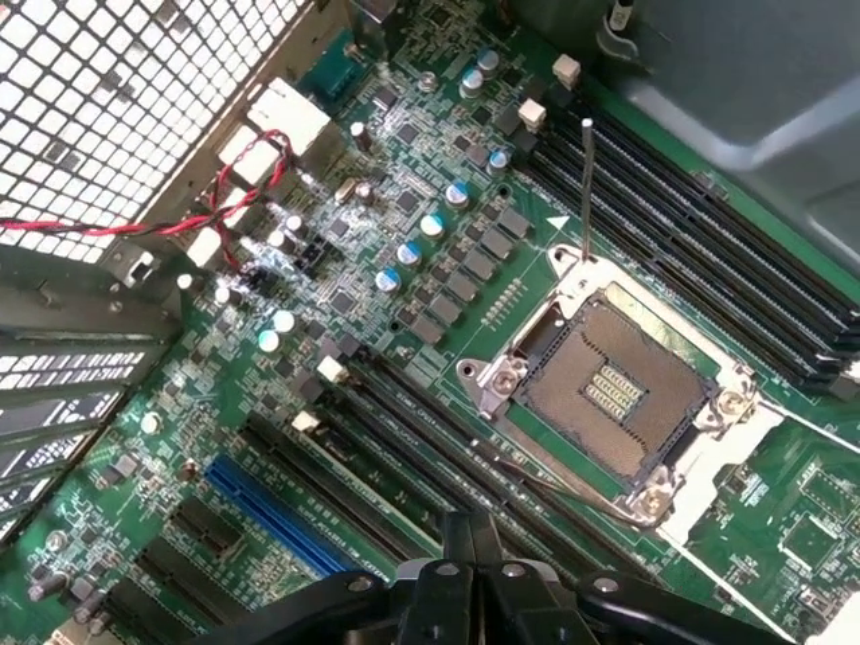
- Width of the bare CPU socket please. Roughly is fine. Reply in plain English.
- That'd be about 6 centimeters.
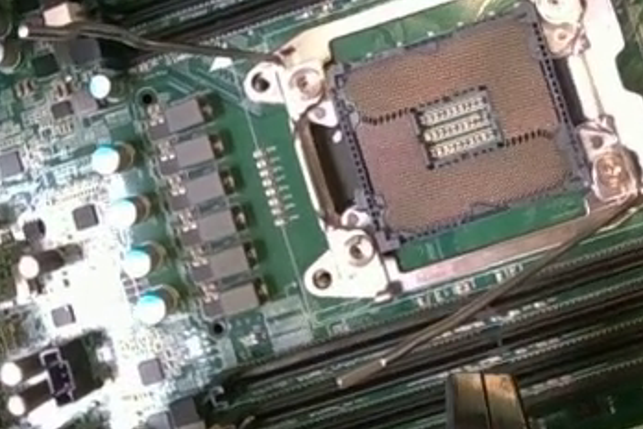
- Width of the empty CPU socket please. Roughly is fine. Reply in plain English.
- That'd be about 6 centimeters.
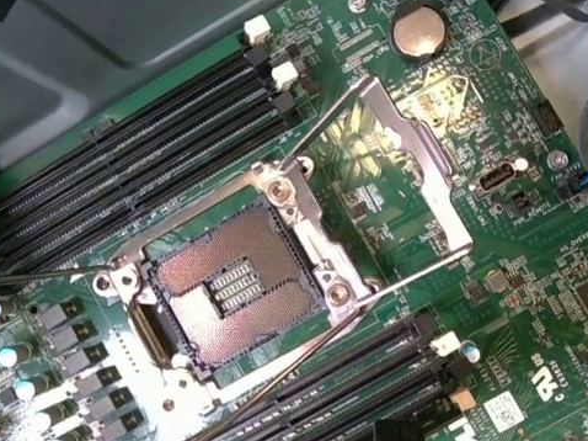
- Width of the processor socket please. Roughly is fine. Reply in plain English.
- That'd be about 6 centimeters.
